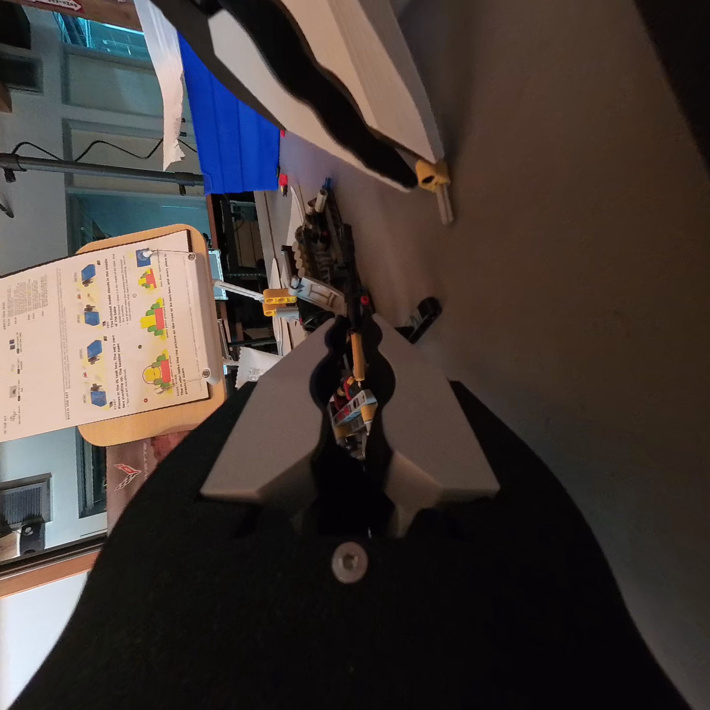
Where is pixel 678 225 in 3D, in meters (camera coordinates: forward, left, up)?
(0.062, -0.067, 0.027)

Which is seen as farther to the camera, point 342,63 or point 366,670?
point 342,63

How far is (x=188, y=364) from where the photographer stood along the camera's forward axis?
1.522 feet

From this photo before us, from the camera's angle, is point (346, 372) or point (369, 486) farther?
point (346, 372)

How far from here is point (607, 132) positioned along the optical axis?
71mm

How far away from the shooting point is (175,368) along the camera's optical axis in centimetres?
46.6

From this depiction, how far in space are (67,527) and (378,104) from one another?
174.37 inches

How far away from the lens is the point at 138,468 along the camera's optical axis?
0.391 meters

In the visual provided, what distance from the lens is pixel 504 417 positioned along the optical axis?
10.9cm

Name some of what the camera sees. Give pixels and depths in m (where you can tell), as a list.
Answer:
- wooden board (220,319)
- blue cloth (230,146): 0.379 m
- dark horizontal pole (96,171): 0.640 m

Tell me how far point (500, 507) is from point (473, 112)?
0.125 m

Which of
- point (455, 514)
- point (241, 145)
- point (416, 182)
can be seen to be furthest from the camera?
point (241, 145)

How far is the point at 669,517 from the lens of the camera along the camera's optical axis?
0.069 metres

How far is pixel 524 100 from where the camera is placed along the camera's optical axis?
0.088 meters

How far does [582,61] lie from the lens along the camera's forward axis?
0.073 metres

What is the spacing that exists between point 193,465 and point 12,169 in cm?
93.2

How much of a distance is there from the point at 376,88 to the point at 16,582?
10.579ft

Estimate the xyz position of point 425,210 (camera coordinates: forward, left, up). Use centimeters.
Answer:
(13.7, -3.2, 6.6)
